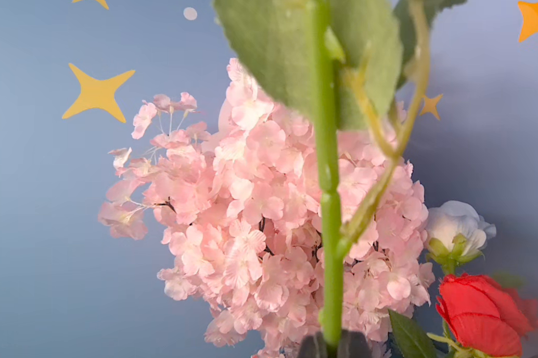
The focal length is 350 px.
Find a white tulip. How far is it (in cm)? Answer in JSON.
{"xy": [455, 219], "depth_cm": 36.7}
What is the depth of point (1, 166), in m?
0.447
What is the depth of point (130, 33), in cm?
51.4
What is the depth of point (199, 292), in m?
0.416
